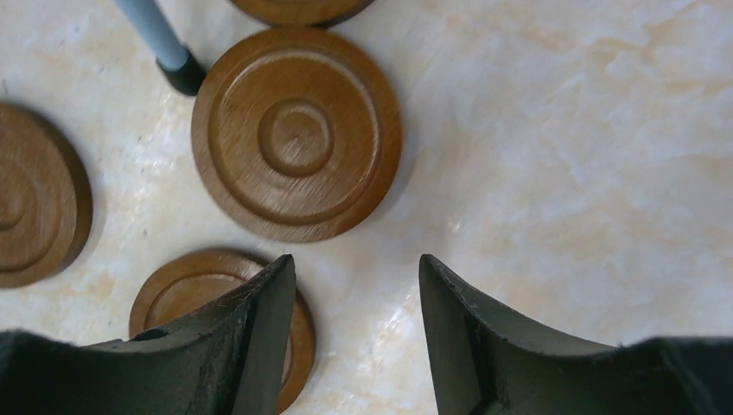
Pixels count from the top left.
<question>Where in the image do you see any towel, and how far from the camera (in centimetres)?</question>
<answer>I don't see the towel anywhere in the frame.</answer>
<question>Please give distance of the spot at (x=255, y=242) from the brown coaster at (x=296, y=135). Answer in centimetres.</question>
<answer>I'd say 6.6 cm.</answer>
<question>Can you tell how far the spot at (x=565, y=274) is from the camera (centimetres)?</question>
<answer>Roughly 20.1 cm from the viewpoint.</answer>
